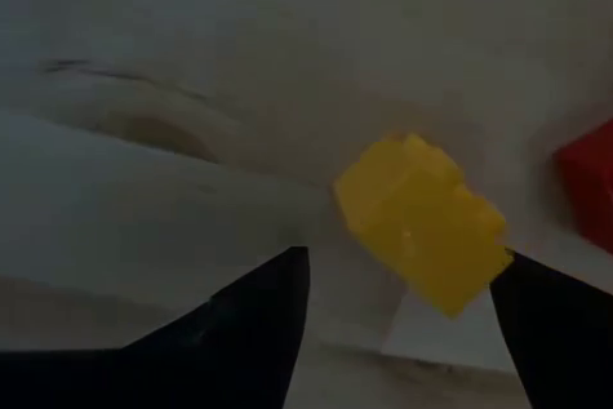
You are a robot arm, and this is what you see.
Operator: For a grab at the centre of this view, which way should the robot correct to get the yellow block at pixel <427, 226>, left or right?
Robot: right
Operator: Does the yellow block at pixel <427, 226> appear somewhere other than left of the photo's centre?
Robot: yes
